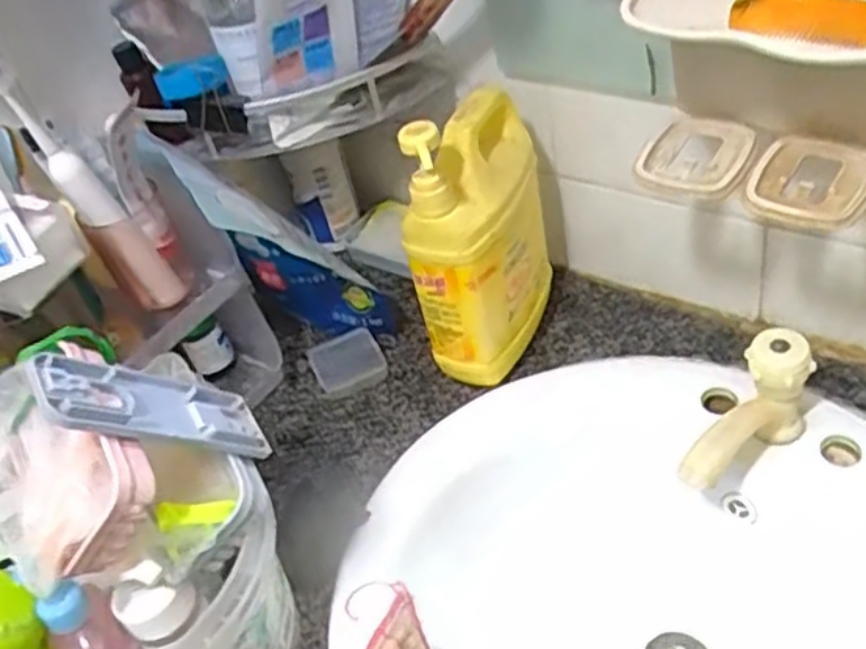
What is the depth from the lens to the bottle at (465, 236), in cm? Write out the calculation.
Edges: (459, 104), (497, 385)
Actual span across the view ≈ 24.2 cm
Apparent span = sqrt((497 - 459)^2 + (385 - 104)^2) = 284 px
Focal length ≈ 850 px
Depth = focal length * actual span / apparent span = 850 * 24.2 / 284 = 72.4 cm
